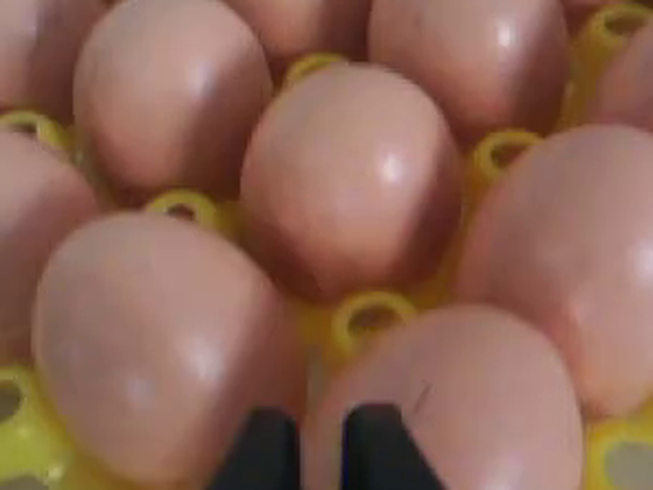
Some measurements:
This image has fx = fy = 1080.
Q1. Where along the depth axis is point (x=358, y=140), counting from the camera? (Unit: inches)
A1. 7.0 in

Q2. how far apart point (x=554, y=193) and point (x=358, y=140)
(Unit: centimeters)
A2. 3.3 cm

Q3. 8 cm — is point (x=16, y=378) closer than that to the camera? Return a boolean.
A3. False

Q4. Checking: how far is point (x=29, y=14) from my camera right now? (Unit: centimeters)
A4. 22.3 cm

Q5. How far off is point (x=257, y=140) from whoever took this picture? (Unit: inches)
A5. 7.4 in

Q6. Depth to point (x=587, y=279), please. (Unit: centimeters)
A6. 15.9 cm

